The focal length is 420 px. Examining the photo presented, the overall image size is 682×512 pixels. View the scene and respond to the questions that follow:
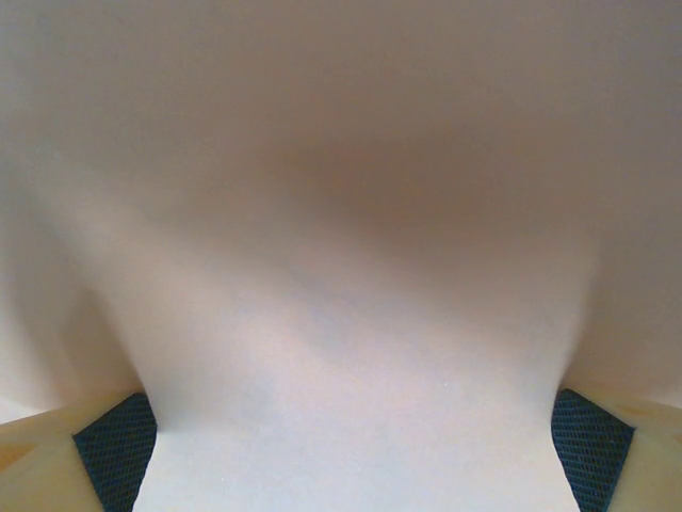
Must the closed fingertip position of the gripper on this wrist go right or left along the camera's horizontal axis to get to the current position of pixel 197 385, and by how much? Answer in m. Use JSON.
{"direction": "left", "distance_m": 0.034}

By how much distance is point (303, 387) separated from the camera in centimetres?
9.1

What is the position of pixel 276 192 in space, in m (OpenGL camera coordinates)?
(-0.012, 0.011, -0.071)

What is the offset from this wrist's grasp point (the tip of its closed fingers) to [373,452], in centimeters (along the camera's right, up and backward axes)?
(0.5, -1.4, -0.8)

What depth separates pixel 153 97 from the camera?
0.210 ft

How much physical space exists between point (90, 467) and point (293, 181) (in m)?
0.061

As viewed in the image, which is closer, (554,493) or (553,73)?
(553,73)

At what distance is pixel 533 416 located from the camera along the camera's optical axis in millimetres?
96

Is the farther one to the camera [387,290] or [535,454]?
[535,454]

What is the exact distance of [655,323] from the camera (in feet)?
0.278

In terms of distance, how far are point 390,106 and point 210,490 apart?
0.103 m

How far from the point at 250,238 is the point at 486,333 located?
0.051 metres

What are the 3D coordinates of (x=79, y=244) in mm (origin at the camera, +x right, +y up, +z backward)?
(-49, 2, -75)

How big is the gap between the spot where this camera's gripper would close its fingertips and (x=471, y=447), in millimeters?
33

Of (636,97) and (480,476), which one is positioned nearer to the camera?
(636,97)

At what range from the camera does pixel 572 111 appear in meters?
0.066

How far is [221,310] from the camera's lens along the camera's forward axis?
0.082 metres

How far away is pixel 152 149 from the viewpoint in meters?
0.068

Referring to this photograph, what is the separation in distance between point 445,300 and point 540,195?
26mm

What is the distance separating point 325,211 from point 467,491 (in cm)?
8.6

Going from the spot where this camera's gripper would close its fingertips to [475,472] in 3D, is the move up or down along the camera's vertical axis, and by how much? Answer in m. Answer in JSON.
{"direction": "down", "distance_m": 0.021}

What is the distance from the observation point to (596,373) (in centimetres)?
9.1

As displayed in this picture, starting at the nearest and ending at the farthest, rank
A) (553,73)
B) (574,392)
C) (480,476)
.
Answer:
(553,73) → (574,392) → (480,476)

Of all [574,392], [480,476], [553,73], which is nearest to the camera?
[553,73]

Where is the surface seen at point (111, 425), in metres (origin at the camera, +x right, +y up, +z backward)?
(-0.044, -0.032, -0.078)

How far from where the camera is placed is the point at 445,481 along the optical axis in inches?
4.20

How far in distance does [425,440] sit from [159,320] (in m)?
0.067
